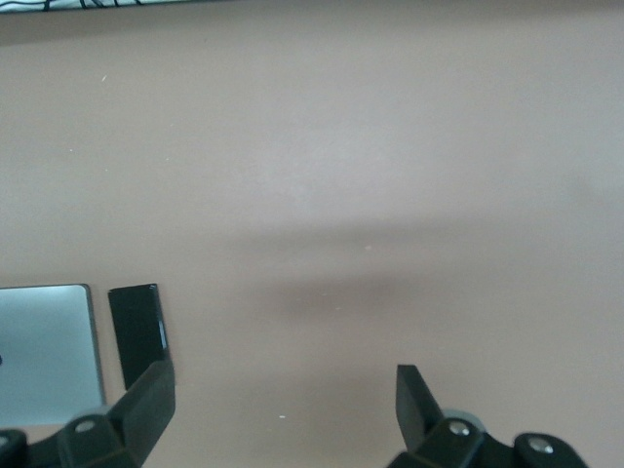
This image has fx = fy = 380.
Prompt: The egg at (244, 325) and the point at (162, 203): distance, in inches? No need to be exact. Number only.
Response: Not in this picture

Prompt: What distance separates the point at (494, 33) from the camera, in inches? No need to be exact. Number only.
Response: 19

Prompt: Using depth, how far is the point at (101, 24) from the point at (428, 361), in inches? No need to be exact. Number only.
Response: 26

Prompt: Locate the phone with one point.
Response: (136, 327)

